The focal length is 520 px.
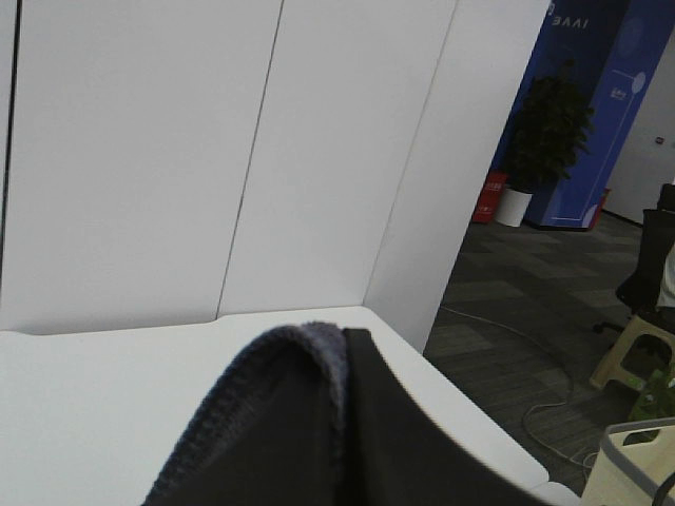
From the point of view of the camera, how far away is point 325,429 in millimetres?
78

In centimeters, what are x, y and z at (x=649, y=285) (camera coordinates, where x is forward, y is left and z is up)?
(301.1, -179.6, -31.6)

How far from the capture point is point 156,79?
860 millimetres

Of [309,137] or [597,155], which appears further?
[597,155]

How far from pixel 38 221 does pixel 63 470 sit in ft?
1.265

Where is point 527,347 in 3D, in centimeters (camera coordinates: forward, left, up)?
(307.0, -112.7, -68.8)

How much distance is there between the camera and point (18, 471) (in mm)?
650

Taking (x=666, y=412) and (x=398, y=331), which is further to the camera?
(x=666, y=412)

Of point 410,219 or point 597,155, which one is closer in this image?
point 410,219

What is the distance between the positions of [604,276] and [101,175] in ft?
15.984

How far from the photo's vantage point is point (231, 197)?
1018 millimetres

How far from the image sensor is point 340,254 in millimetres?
1246

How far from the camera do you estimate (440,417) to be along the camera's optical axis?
998 mm

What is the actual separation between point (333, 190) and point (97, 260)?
0.501 meters

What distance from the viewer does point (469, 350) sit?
2.859m

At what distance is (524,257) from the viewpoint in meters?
4.762

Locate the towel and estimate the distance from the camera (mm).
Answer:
[301,352], 104 mm

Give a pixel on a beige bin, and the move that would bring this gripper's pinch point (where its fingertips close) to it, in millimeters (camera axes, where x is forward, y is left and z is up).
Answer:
[633,464], offset (541, -375, -264)

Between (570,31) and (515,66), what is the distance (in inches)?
191.46
